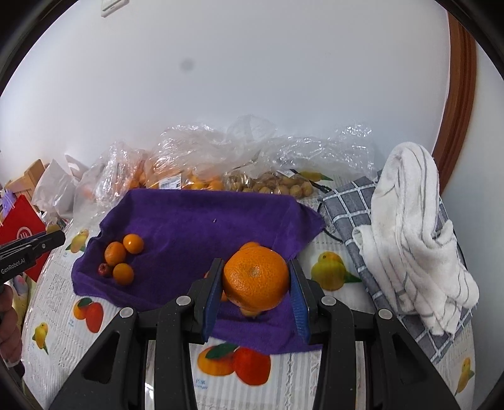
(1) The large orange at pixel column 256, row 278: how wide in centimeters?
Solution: Around 3.8 centimetres, I'd say.
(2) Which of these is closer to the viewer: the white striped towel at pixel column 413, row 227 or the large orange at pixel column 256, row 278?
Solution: The large orange is nearer the lens.
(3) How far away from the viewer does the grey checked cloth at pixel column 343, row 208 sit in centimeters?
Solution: I'd say 27.9 centimetres.
